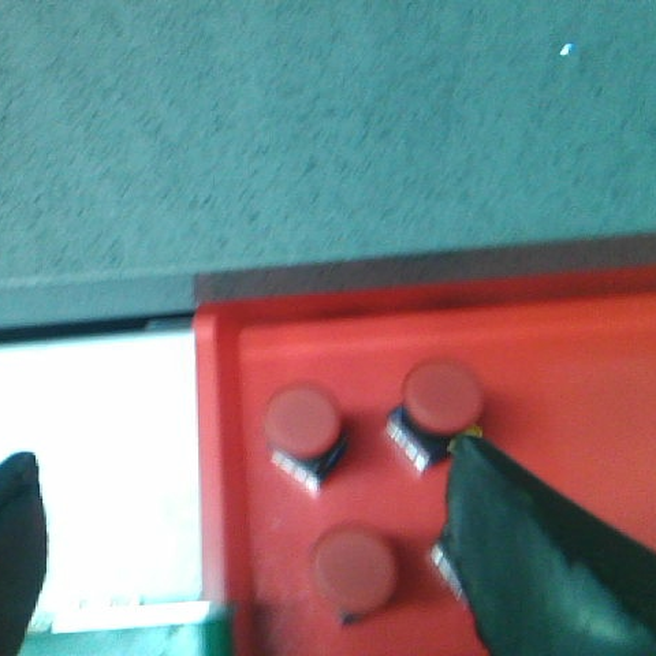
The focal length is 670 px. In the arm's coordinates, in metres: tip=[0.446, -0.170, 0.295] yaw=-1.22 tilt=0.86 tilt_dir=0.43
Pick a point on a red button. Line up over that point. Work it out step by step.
Red button: pixel (442, 390)
Where the gripper would land: (304, 618)
Gap right in the image ≈ 0.072 m
Gap up in the image ≈ 0.093 m
Image right, in the arm's axes = (cos(yaw), sin(yaw)) = (cos(-1.22), sin(-1.22)) = (0.344, -0.939)
Image up, in the arm's axes = (-sin(yaw), cos(yaw)) = (0.939, 0.344)
Move = gap right × image right + gap up × image up = 0.072 × (0.344, -0.939) + 0.093 × (0.939, 0.344) = (0.112, -0.036) m
Goal = tip + move = (0.446, -0.170) + (0.112, -0.036) = (0.558, -0.206) m
Length of the move = √(0.112² + (-0.036)²) = 0.118 m
Lined up before the move (within 0.02 m)? 0.118 ≥ 0.02, so no
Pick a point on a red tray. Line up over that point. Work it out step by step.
Red tray: pixel (576, 354)
Where the gripper would land: (304, 618)
Gap right in the image ≈ 0.166 m
Gap up in the image ≈ 0.139 m
Image right, in the arm's axes = (cos(yaw), sin(yaw)) = (cos(-1.22), sin(-1.22)) = (0.344, -0.939)
Image up, in the arm's axes = (-sin(yaw), cos(yaw)) = (0.939, 0.344)
Move = gap right × image right + gap up × image up = 0.166 × (0.344, -0.939) + 0.139 × (0.939, 0.344) = (0.188, -0.108) m
Goal = tip + move = (0.446, -0.170) + (0.188, -0.108) = (0.634, -0.278) m
Length of the move = √(0.188² + (-0.108)²) = 0.217 m
Lined up before the move (within 0.02 m)? 0.217 ≥ 0.02, so no
